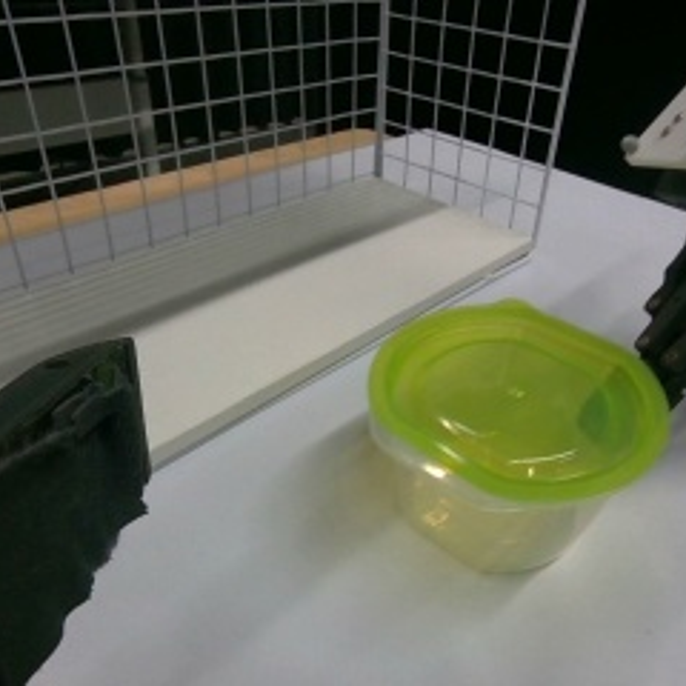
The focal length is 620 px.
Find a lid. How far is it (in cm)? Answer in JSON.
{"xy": [524, 404], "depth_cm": 24.4}
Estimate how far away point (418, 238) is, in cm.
42.4
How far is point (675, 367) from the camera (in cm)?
25.0
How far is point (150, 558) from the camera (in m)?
0.22
